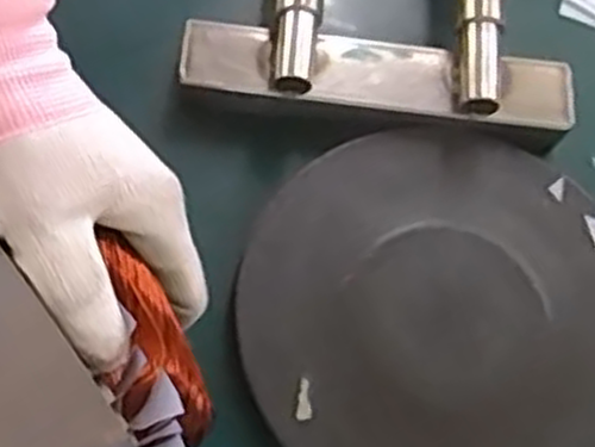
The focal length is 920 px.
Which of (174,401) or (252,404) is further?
(252,404)

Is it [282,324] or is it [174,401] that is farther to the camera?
[282,324]

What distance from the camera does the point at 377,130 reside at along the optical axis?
0.48 meters

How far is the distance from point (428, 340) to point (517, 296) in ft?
0.16

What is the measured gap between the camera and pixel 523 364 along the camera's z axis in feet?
1.45

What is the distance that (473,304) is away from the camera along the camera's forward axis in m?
0.45

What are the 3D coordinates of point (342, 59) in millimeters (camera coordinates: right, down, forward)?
(22, -84, 477)

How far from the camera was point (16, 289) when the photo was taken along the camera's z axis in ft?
0.91

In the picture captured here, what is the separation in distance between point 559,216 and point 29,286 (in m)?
0.29

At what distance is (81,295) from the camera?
280mm

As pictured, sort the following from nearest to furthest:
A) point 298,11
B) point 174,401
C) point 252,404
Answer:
1. point 174,401
2. point 252,404
3. point 298,11

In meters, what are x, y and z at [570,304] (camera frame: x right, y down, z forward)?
(0.128, 0.039, 0.461)

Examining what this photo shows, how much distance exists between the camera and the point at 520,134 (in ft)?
1.61

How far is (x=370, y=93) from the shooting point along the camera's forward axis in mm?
480

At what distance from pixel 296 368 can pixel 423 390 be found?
0.06m

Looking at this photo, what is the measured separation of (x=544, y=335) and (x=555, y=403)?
1.27 inches

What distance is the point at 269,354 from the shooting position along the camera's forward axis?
0.42 metres

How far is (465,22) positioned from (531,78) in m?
0.04

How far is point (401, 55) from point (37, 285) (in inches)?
10.45

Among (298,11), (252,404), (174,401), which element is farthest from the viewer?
(298,11)

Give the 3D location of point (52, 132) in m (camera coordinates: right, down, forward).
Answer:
(-0.080, -0.029, 0.291)

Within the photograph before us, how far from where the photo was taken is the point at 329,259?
0.45m

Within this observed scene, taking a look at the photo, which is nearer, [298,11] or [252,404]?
[252,404]
